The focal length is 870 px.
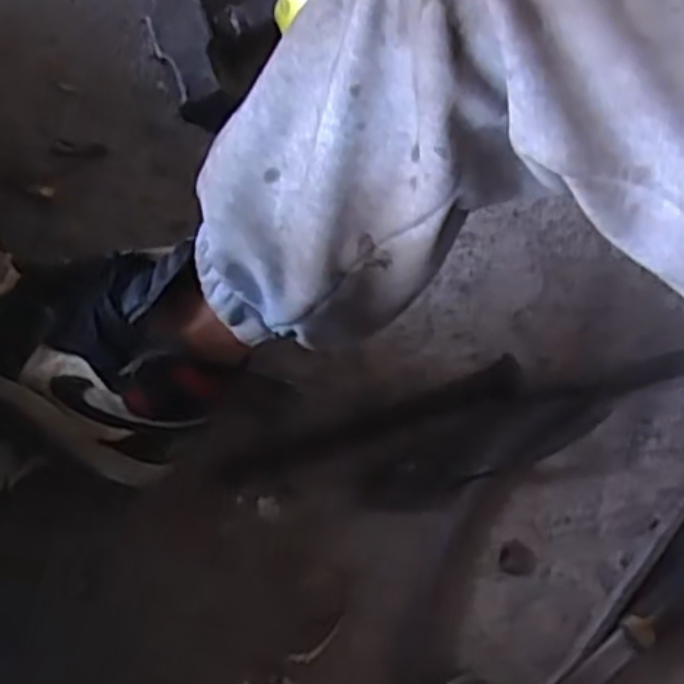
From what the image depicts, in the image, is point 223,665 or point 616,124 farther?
point 223,665

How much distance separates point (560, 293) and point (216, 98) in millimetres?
325

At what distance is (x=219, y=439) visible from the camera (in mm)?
682

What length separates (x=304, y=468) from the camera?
0.69 meters

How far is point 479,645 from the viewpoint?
0.68m

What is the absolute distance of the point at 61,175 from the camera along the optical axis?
0.74m

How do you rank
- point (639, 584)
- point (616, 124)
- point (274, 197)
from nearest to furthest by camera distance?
point (616, 124) → point (274, 197) → point (639, 584)

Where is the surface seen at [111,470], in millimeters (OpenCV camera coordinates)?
(-161, 86, 642)

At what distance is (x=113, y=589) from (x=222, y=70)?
410mm

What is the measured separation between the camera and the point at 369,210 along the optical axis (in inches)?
18.43

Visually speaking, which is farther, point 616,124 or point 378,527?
point 378,527

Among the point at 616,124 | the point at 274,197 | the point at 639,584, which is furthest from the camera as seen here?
the point at 639,584

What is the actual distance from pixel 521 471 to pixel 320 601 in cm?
17.6

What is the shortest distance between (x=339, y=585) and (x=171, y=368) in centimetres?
22.6

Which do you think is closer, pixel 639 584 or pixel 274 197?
pixel 274 197

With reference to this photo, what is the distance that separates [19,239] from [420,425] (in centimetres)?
35.9

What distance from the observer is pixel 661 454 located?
2.277 ft

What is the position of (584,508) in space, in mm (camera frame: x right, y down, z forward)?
(184, 122, 689)

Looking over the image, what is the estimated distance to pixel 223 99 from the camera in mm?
698

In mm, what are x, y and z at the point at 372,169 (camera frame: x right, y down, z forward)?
(16, -91, 449)

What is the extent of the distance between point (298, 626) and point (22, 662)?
0.20m

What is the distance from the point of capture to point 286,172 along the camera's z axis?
1.572 ft

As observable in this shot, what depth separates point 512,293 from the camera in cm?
71.6
